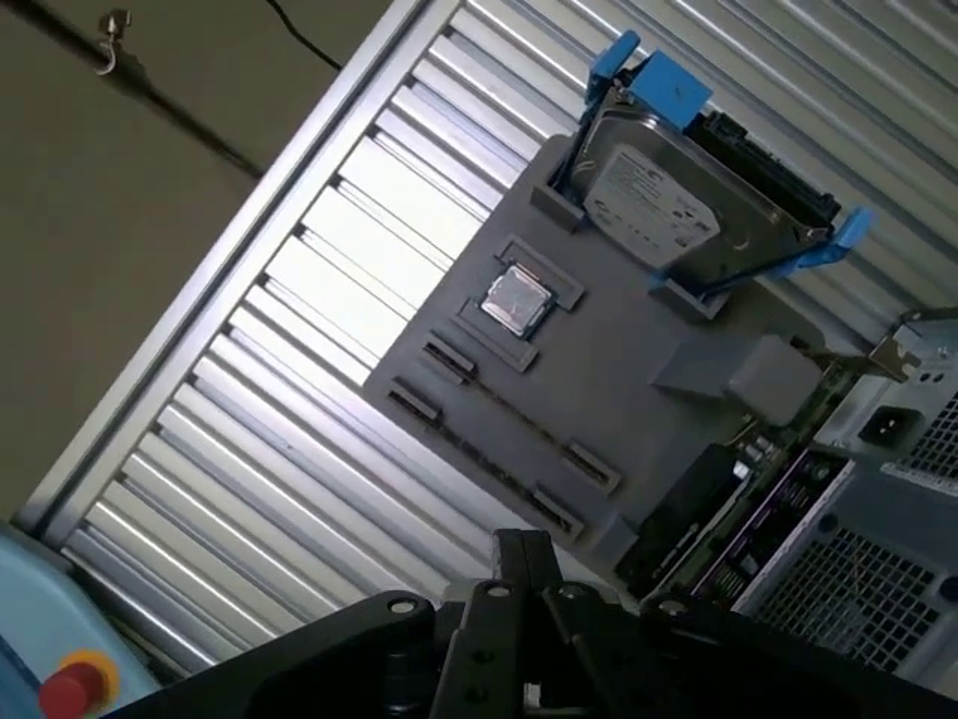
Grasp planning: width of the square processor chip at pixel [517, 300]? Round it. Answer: About 4 centimeters.
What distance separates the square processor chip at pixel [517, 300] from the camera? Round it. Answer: About 36 centimeters.
